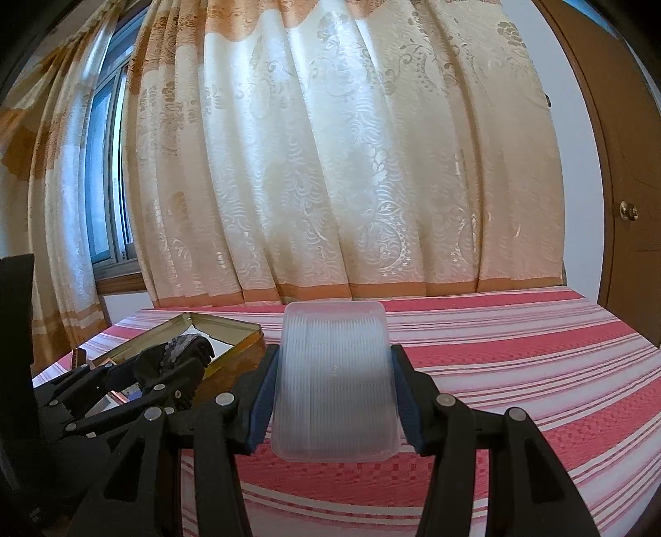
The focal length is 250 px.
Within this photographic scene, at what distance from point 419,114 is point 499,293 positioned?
393mm

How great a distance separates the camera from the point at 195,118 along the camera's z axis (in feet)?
1.364

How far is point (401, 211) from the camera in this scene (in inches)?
17.31

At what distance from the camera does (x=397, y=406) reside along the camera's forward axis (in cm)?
9.5

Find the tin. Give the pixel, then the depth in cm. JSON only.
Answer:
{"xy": [231, 355], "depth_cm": 26.5}

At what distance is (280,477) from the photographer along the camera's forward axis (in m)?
0.155

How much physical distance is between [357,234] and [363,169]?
0.414ft

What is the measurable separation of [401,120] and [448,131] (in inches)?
3.60

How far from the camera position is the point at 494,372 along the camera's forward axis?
238 millimetres

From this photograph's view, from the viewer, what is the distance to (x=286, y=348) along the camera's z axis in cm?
11.4

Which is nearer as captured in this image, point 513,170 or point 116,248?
point 513,170

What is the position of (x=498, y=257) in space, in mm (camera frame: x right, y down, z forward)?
(332, -56, 435)

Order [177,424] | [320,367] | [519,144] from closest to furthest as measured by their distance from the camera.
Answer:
[177,424] < [320,367] < [519,144]

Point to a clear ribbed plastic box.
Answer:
(335, 380)

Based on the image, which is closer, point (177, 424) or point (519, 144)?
point (177, 424)

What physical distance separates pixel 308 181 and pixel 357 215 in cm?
11.1

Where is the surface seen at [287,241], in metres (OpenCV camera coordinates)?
(-0.095, -0.090, 0.507)

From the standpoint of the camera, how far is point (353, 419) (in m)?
0.094

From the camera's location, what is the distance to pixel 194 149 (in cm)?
44.4
